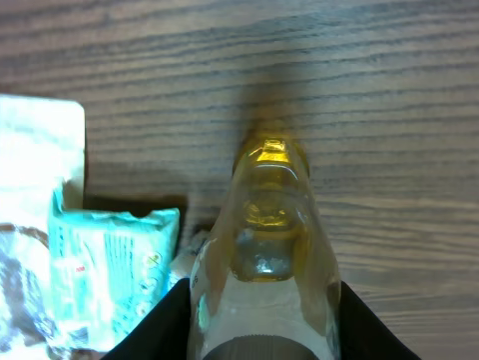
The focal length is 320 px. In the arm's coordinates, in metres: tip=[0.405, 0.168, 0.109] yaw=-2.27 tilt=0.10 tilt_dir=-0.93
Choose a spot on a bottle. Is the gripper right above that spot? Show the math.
Bottle: pixel (288, 324)
Spot straight below the gripper: (268, 175)
Offset right in the picture ≈ 0.004 m
Offset up in the picture ≈ 0.005 m (measured in the arm's xy plane; from this camera angle, the point appears below the landing spot)
Picture right, in the arm's axes = (cos(yaw), sin(yaw)) = (cos(-2.27), sin(-2.27)) = (-0.644, -0.765)
Picture up, in the arm's axes = (-sin(yaw), cos(yaw)) = (0.765, -0.644)
Move = offset right × picture right + offset up × picture up = 0.004 × (-0.644, -0.765) + 0.005 × (0.765, -0.644) = (0.001, -0.006) m
Goal = tip + move = (0.405, 0.168) + (0.001, -0.006) = (0.406, 0.162) m
Distance to move = √(0.001² + (-0.006)²) = 0.006 m
Lined up (within 0.02 m)? 0.006 < 0.02, so yes
